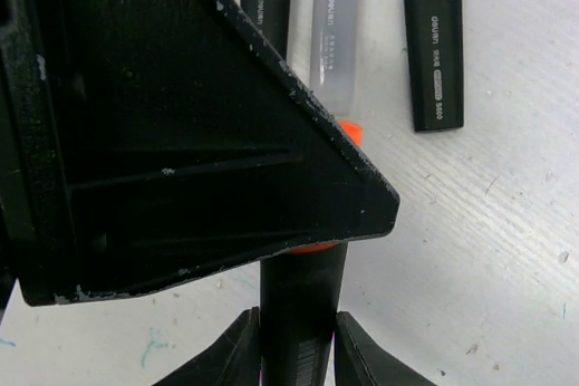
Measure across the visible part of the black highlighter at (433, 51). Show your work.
Actual size: about 2.6 cm
Edge pixels: (407, 52), (462, 51)
Apparent size = sqrt((462 - 407)^2 + (52 - 51)^2) = 55 px
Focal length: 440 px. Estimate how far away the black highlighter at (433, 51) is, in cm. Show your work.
Depth = focal length * actual size / apparent size = 440 * 2.6 / 55 = 20.8 cm
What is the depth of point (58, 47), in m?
0.067
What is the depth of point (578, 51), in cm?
20.8
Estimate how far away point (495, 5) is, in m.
0.214
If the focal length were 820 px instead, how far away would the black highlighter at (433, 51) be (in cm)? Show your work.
Depth = focal length * actual size / apparent size = 820 * 2.6 / 55 = 38.8 cm
